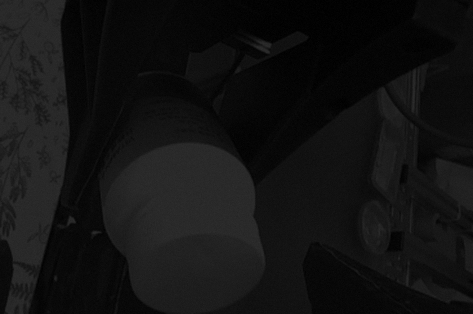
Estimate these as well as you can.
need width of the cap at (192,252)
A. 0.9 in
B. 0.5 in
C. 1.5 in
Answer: C
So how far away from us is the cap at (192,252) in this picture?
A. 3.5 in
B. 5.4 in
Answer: B
